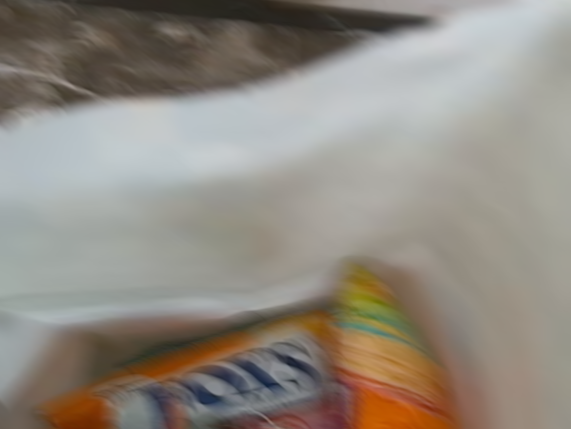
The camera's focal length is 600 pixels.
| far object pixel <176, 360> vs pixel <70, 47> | Pixel <70, 47>. |
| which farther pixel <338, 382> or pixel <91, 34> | Pixel <91, 34>. |
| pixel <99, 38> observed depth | 0.402 m. |
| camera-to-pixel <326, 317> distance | 0.237 m. |
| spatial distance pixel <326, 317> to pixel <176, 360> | 0.061 m. |
